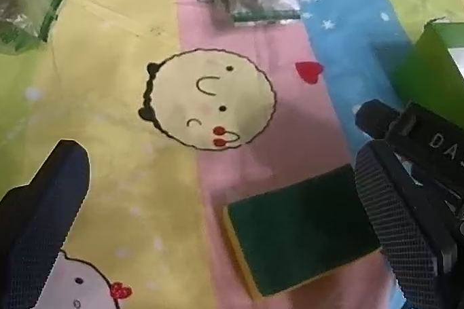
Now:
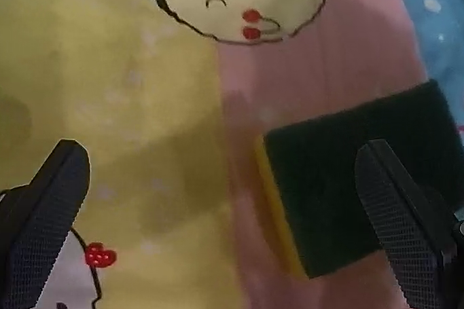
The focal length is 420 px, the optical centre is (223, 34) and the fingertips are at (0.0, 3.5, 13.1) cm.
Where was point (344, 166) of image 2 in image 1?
[282, 222]
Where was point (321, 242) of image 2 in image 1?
[273, 277]
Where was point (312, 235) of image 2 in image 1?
[265, 273]
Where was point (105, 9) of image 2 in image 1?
[118, 129]
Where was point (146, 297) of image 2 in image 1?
out of view
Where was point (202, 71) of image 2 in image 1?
[186, 170]
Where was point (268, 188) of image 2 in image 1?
[232, 241]
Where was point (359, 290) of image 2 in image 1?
out of view
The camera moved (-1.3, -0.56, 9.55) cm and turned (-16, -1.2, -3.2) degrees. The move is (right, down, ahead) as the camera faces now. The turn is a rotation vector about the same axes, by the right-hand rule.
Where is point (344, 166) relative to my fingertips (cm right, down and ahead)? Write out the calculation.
Match in image 1: (282, 222)
Lens distortion: too large to triangulate
Estimated depth ≈ 15.8 cm
Right of the camera ≈ 4.9 cm
Down from the camera ≈ 5.3 cm
Offset = (right, down, depth) - fingertips = (4.9, 5.3, 15.8) - (0.0, 3.5, 13.1) = (4.9, 1.8, 2.7) cm
Between the fingers? no
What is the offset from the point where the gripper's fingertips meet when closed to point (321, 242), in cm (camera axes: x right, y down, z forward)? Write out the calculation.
Match in image 1: (273, 277)
Lens distortion: too large to triangulate
Estimated depth ≈ 14.3 cm
Right of the camera ≈ 3.7 cm
Down from the camera ≈ 7.9 cm
Offset = (right, down, depth) - fingertips = (3.7, 7.9, 14.3) - (0.0, 3.5, 13.1) = (3.7, 4.4, 1.2) cm
Between the fingers? no
